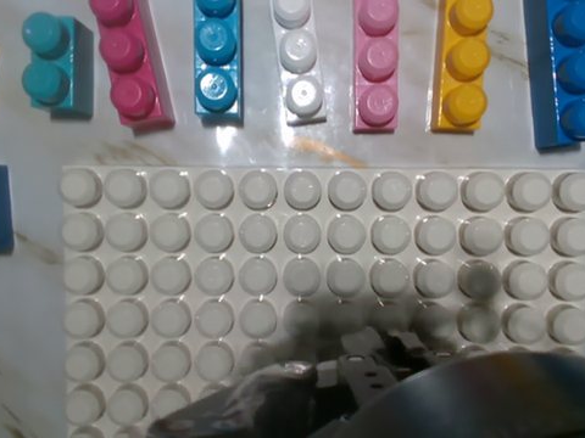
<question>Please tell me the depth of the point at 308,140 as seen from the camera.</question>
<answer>42.6 centimetres.</answer>
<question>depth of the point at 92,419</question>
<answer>40.0 centimetres.</answer>
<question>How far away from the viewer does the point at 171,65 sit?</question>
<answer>42.4 centimetres.</answer>
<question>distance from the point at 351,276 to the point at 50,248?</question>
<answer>23.5 centimetres.</answer>
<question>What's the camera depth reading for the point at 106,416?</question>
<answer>40.6 centimetres.</answer>
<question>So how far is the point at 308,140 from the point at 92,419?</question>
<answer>26.2 centimetres.</answer>
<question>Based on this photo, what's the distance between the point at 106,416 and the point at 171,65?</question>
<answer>26.9 centimetres.</answer>
